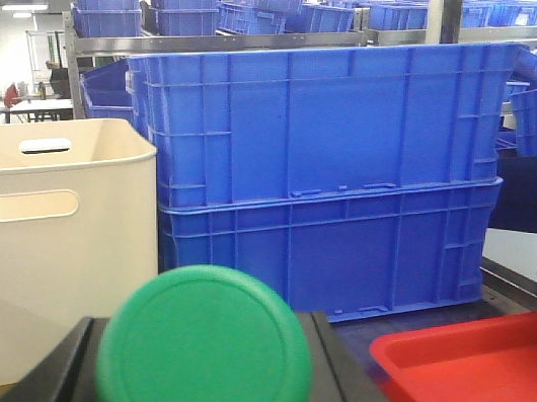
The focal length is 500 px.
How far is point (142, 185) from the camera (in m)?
0.49
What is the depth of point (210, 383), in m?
0.08
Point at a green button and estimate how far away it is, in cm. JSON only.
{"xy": [205, 370], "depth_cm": 7.8}
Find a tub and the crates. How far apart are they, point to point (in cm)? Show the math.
Tub: at (20, 273), depth ≈ 47.9 cm
Crates: at (325, 172), depth ≈ 56.0 cm
Offset in the image plane ≈ 32.7 cm
Depth offset = 56.0 − 47.9 = 8.1 cm
Straight-line distance = √(offset in the image plane² + depth offset²) = √(32.7² + 8.1²) = 33.7 cm
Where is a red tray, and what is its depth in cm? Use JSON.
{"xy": [471, 390], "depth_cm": 48.8}
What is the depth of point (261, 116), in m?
0.53
